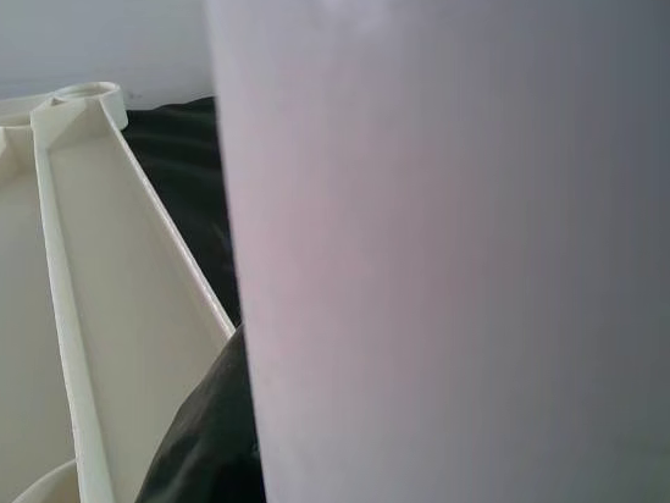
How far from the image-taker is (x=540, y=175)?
48 millimetres

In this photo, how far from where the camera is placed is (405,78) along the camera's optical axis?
0.157ft

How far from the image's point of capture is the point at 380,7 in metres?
0.05

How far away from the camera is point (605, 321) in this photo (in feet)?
0.17

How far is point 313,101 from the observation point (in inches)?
1.95

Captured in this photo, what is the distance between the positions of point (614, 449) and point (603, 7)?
0.05 meters

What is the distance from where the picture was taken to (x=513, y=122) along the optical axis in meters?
0.05

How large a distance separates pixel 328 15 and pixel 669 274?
4.4 centimetres

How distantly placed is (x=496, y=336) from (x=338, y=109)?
0.03m

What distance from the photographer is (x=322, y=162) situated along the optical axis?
5.2 cm

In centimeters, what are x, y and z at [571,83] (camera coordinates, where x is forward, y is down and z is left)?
(4.6, -1.6, -2.2)

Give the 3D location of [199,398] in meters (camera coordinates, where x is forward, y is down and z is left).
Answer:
(0.072, 0.021, 0.019)

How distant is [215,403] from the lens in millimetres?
69

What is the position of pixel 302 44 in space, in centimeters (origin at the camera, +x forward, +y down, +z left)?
(4.6, -1.9, 0.3)

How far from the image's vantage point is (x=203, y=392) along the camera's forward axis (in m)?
0.07

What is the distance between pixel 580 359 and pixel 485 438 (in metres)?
0.01
